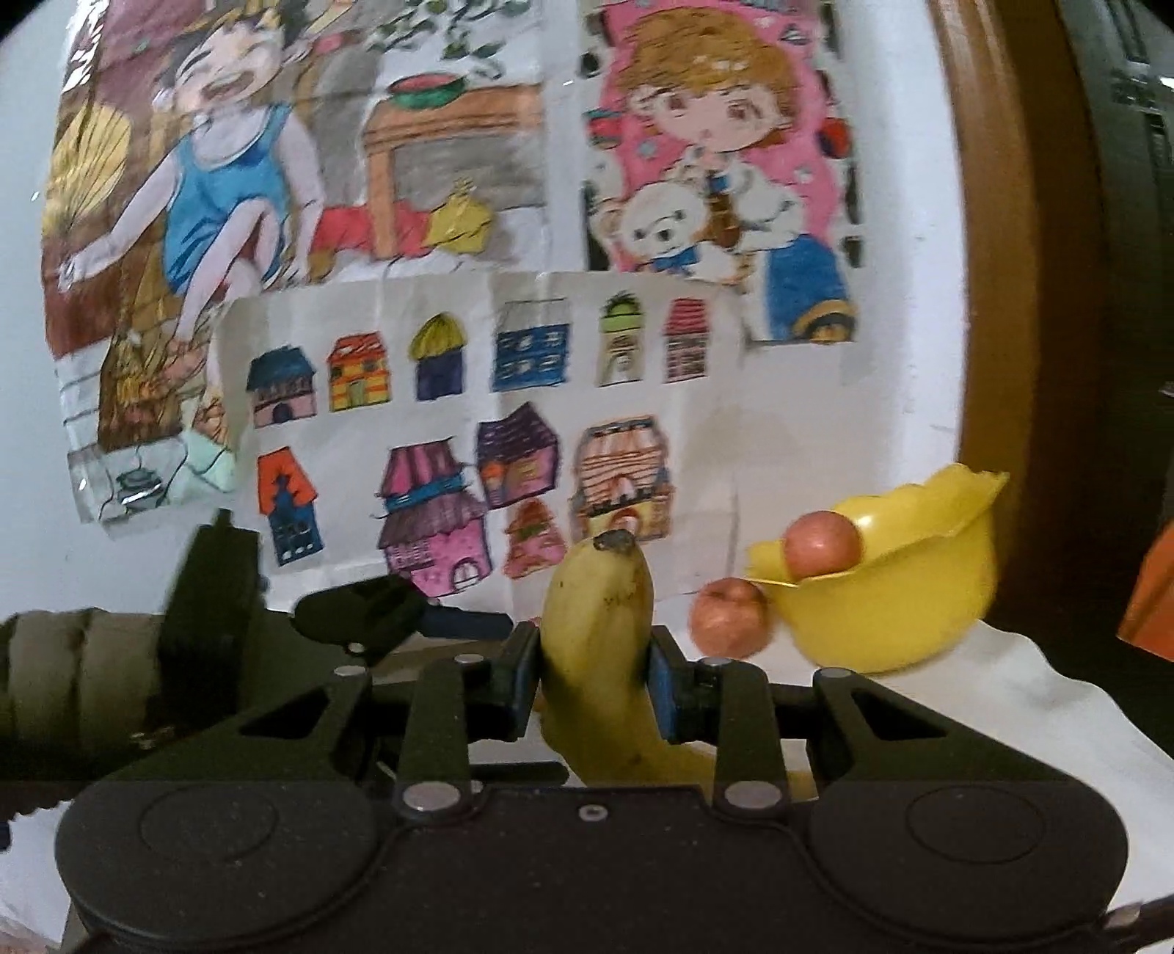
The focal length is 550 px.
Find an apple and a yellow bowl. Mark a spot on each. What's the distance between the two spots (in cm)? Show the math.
Apple: pixel (727, 617), depth: about 39.0 cm
Yellow bowl: pixel (923, 581), depth: about 28.7 cm
Difference across the image: about 10.7 cm
Depth difference = 39.0 - 28.7 = 10.3 cm
Distance = sqrt(difference across the image^2 + depth difference^2) = sqrt(10.7^2 + 10.3^2) = 14.9 cm
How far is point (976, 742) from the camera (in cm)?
5.9
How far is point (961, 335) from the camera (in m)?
0.407
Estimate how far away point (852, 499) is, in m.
0.470
